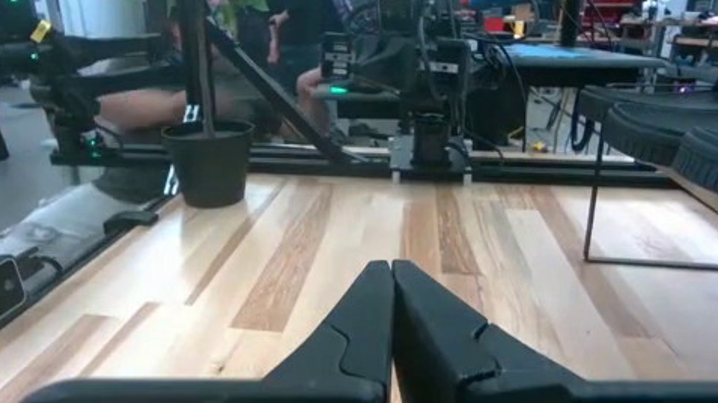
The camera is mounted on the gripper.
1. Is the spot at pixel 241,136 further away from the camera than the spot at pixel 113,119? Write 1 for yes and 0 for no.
0
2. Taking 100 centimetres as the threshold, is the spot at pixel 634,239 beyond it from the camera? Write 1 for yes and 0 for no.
0
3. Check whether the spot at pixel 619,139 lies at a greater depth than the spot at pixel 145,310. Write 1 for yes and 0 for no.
0
